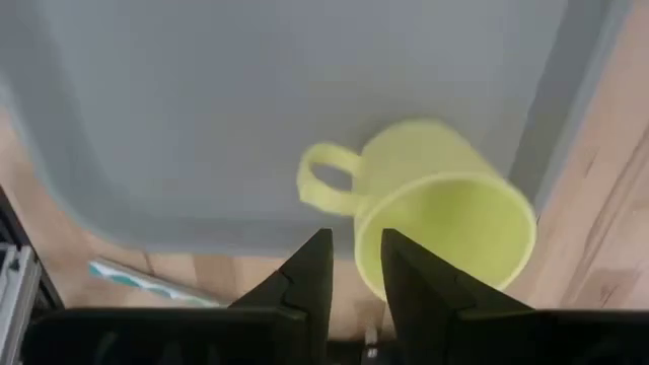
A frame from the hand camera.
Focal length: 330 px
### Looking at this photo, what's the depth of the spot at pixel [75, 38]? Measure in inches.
8 inches

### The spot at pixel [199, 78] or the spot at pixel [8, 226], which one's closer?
the spot at pixel [199, 78]

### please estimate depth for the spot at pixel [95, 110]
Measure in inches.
9 inches

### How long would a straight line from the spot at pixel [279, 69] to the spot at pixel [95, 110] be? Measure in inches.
5 inches

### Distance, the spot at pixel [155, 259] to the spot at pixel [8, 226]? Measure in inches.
5 inches

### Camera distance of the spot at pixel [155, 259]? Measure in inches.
12 inches

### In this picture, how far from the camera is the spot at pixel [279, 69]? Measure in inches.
8 inches

